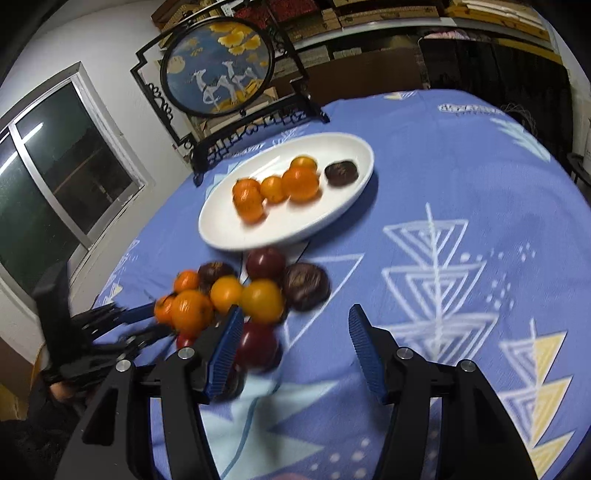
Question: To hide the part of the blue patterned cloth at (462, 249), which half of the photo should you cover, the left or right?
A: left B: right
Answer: B

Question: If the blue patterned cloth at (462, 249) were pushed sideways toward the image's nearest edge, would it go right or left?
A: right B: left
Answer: A

